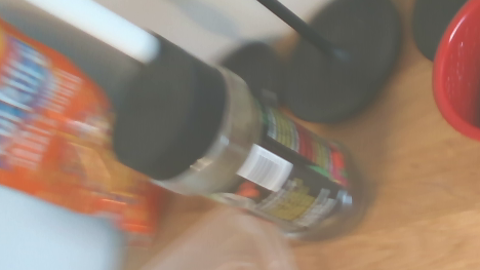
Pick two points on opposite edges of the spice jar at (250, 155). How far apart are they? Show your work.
Actual size: about 16.3 cm
Edge pixels: (127, 94), (363, 212)
Apparent size = sqrt((363 - 127)^2 + (212 - 94)^2) = 264 px
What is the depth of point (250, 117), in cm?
33.1
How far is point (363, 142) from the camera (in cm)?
43.8
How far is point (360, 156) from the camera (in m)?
0.436
